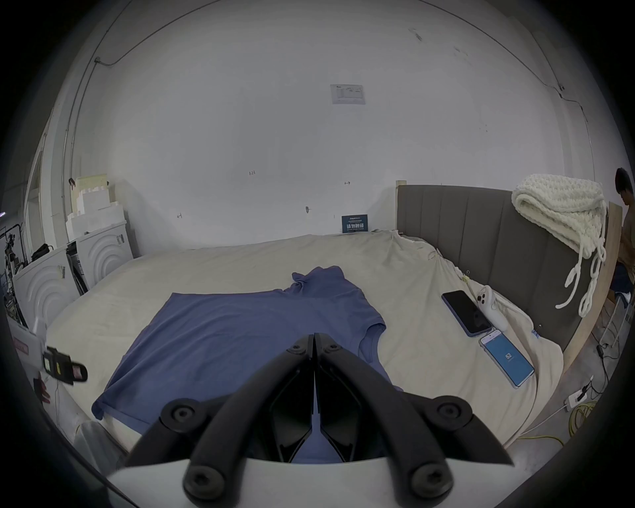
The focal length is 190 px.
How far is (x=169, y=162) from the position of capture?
1020 mm

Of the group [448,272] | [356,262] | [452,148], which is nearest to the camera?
[448,272]

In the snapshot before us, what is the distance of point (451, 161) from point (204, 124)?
1.828 m

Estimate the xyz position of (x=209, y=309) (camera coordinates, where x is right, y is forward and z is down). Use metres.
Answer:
(-0.319, 0.479, 0.160)

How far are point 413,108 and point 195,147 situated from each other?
5.145 ft

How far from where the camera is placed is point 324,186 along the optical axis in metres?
1.151

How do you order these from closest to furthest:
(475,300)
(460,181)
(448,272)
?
(475,300) → (448,272) → (460,181)

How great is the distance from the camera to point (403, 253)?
2.401 feet

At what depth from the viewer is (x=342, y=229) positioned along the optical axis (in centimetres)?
124.4

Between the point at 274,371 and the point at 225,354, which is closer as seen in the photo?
the point at 274,371

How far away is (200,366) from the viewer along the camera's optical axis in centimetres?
29.2

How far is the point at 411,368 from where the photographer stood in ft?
0.895

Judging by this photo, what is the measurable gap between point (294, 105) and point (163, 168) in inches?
42.67

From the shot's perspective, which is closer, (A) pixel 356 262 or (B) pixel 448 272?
(B) pixel 448 272

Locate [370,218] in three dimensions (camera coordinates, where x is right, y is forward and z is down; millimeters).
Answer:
(354, 1226, -244)

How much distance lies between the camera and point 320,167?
1112 millimetres

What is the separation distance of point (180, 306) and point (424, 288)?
29.74 inches

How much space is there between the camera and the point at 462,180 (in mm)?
1126

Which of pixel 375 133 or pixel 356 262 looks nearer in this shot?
pixel 356 262

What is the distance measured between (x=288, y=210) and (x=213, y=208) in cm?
54.6

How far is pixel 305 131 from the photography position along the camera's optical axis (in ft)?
3.373

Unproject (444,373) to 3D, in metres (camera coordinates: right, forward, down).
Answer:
(0.227, 0.241, 0.214)

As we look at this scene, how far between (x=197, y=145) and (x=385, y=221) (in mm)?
1442
